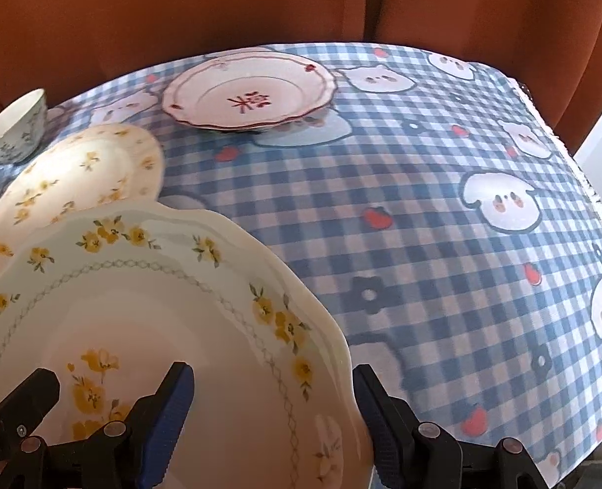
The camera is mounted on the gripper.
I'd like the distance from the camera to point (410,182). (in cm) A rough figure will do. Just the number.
26
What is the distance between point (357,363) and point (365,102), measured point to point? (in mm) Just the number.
288
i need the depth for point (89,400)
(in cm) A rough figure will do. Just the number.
10
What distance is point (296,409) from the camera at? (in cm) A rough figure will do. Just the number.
9
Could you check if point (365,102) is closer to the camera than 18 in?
yes
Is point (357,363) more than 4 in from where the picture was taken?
yes
